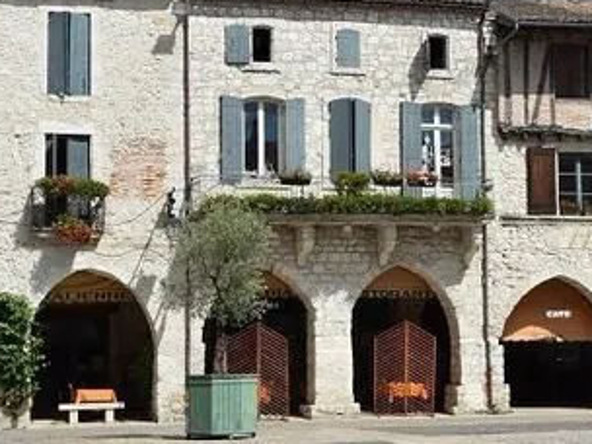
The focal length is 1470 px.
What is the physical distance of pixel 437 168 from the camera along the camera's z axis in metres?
31.5

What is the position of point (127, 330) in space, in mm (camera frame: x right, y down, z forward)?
(-3804, 2441, 33817)

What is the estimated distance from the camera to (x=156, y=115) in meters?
30.2

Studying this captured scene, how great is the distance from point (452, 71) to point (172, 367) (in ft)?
28.5

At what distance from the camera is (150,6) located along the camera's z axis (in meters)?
30.4

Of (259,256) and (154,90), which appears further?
(154,90)

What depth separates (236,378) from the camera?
2387 cm

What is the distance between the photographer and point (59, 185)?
95.6 feet

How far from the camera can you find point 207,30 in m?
30.5

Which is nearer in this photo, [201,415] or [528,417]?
[201,415]

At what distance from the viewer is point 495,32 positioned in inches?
1255

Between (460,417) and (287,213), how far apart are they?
219 inches

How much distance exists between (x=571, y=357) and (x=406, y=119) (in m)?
9.16

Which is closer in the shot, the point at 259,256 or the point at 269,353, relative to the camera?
the point at 259,256

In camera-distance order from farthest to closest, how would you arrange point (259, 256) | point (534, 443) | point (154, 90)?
point (154, 90), point (259, 256), point (534, 443)

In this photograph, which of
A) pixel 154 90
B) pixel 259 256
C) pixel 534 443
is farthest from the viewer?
pixel 154 90

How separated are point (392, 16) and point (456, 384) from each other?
8.06 m

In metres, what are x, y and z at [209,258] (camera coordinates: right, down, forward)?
(-1.46, 0.61, 25.08)

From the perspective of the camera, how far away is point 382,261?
1222 inches

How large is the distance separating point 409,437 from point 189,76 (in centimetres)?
1029

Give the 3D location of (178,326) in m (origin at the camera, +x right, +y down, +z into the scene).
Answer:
(-2.39, 2.11, 30.29)

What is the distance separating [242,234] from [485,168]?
839 centimetres

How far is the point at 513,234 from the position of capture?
104ft
